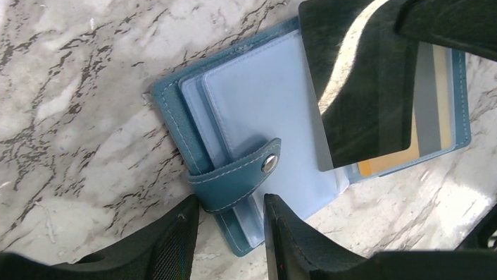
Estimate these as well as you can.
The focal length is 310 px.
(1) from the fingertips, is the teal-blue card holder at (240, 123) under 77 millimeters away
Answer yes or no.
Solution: Yes
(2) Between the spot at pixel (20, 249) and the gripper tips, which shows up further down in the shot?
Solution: In the shot, the spot at pixel (20, 249) appears further down.
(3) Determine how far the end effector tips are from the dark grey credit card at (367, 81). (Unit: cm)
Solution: The gap is 8.7 centimeters.
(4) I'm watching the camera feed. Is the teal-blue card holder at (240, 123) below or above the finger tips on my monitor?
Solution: The teal-blue card holder at (240, 123) appears above the finger tips in the picture.
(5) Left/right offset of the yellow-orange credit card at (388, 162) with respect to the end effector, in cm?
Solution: 8.7 centimeters to the right.
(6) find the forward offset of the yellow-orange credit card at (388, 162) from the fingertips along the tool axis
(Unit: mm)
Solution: 27 millimeters or so.
